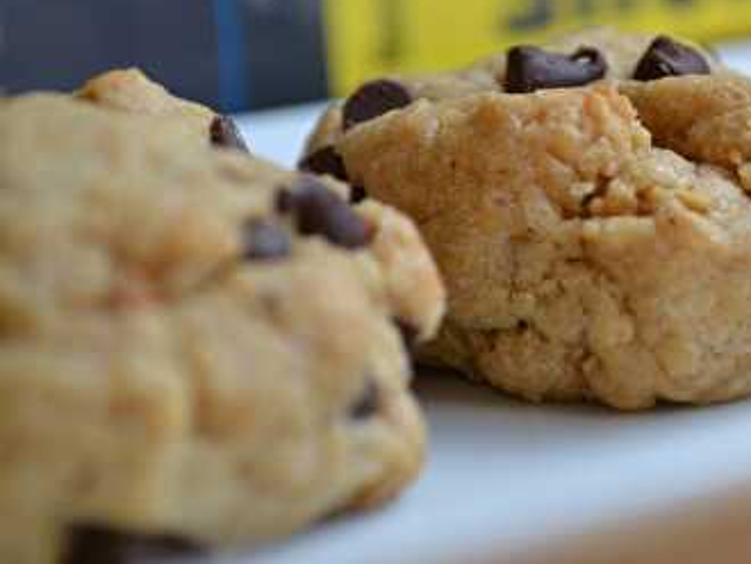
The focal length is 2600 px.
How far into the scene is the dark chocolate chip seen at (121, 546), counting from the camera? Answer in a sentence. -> The dark chocolate chip seen at (121, 546) appears at a camera distance of 7.7 in.
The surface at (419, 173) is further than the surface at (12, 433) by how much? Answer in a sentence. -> The difference in camera distance, the surface at (419, 173) minus the surface at (12, 433), is 1.8 in.
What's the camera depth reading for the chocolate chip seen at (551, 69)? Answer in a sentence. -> The image puts the chocolate chip seen at (551, 69) at a depth of 9.9 in.
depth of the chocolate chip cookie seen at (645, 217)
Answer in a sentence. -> The estimated depth of the chocolate chip cookie seen at (645, 217) from the camera is 9.2 in.
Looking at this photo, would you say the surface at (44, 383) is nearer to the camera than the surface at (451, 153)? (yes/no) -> yes
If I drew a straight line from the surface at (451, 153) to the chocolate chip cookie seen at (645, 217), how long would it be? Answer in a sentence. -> The direct distance between the surface at (451, 153) and the chocolate chip cookie seen at (645, 217) works out to 0.8 in.
